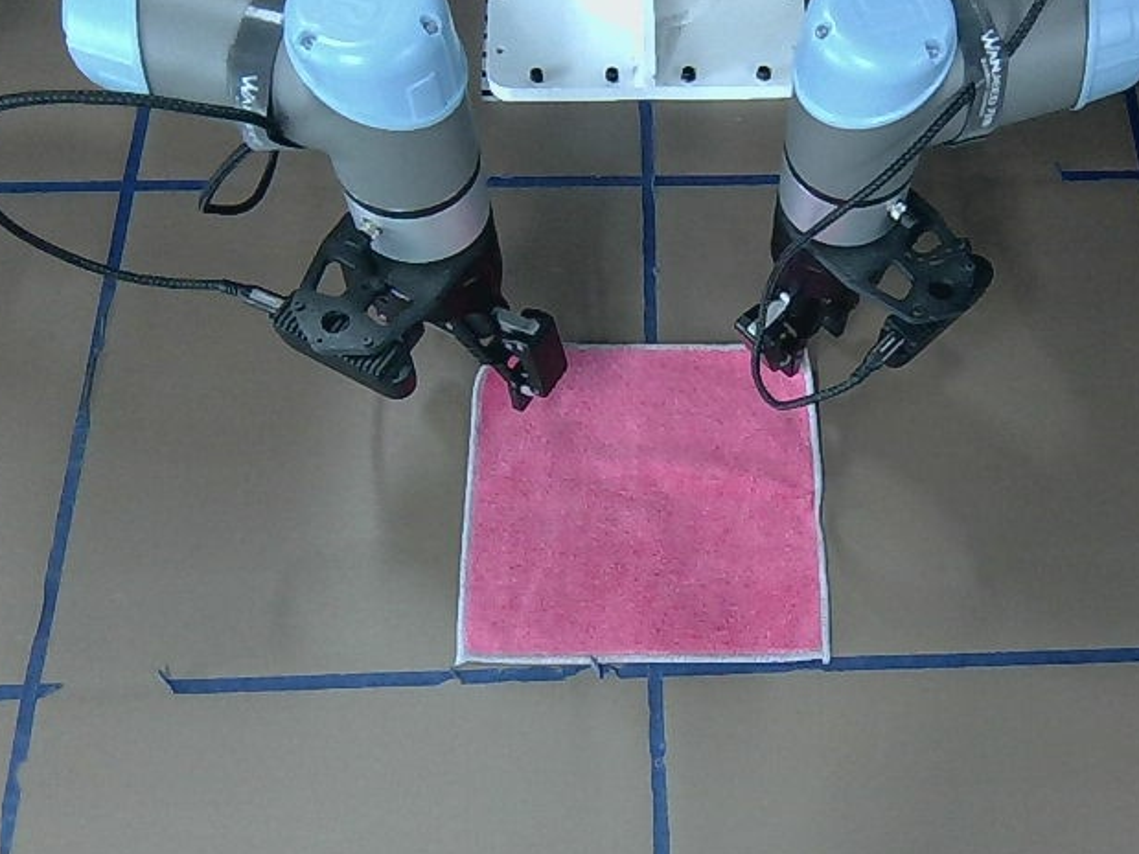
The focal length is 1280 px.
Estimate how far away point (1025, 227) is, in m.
0.997
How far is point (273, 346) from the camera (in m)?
0.914
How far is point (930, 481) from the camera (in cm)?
89.6
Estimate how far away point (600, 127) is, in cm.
101.4
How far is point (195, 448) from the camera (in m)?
0.882
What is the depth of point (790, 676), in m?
0.837
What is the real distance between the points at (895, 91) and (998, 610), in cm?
37.7
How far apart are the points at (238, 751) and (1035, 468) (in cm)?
56.5
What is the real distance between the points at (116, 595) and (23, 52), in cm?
48.1
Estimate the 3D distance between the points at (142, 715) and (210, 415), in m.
0.215
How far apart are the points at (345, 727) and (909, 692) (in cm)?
36.2
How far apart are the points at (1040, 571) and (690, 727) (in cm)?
26.3
